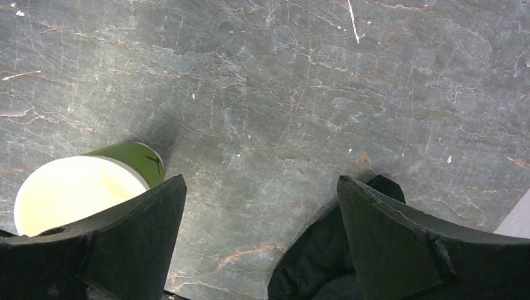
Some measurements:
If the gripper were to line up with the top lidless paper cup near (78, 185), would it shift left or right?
left

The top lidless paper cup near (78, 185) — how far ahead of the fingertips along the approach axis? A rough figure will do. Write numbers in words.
two centimetres

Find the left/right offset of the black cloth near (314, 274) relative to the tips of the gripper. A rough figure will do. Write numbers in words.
six centimetres to the right

